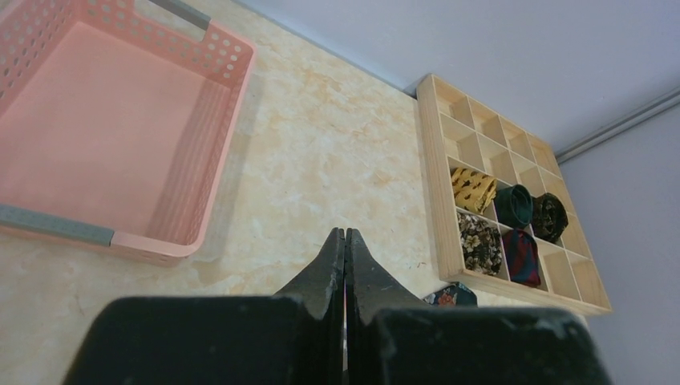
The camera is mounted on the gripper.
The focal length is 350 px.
Query: Tell me how far into the scene point (605, 326) sits, measured from the camera.
A) 376 mm B) 758 mm
Result: B)
Query: Find the distance between point (3, 217) and the camera.
A) 330 mm B) 233 mm C) 467 mm D) 165 mm
Result: B)
Query: Please report the distance between the lens and point (120, 205).
A) 348 mm B) 507 mm
Result: A)
Query: Please report the distance between the lens and point (455, 277).
A) 1052 mm B) 538 mm
Result: B)
